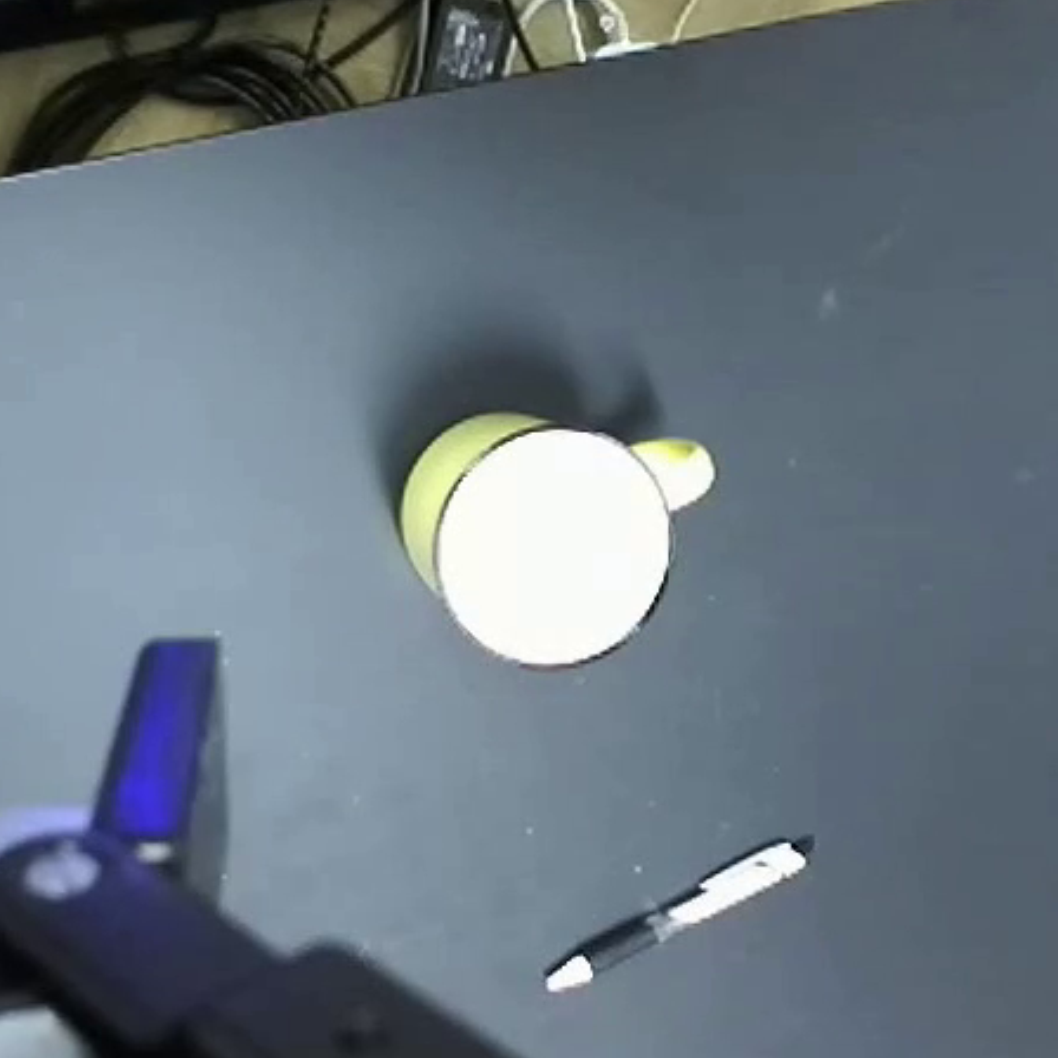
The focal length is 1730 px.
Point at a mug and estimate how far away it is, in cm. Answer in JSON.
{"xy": [539, 504], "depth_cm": 65.8}
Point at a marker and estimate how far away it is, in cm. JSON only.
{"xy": [771, 865], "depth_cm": 80.0}
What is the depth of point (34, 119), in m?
1.390
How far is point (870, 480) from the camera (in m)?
0.783
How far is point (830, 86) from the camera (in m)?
0.747
